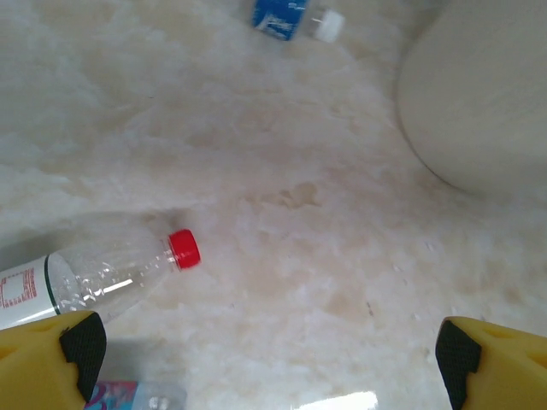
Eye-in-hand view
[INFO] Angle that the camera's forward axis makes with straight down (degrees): 19
